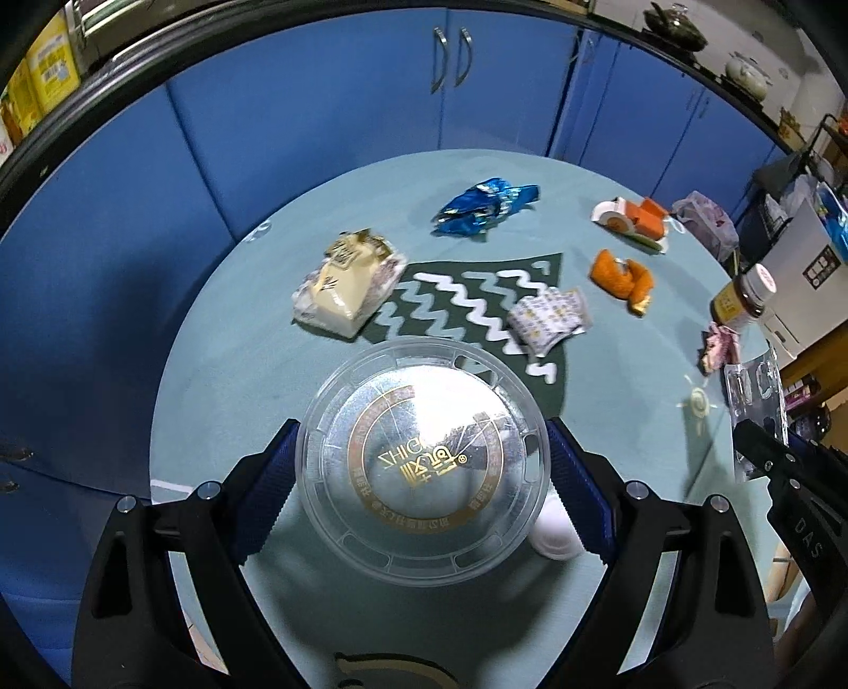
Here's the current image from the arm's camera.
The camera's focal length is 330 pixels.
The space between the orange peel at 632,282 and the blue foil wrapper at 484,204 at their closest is 0.070 meters.
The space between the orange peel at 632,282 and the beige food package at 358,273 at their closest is 0.138 meters.
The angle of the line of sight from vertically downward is 28 deg.
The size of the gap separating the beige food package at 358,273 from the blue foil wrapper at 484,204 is 0.035 meters.
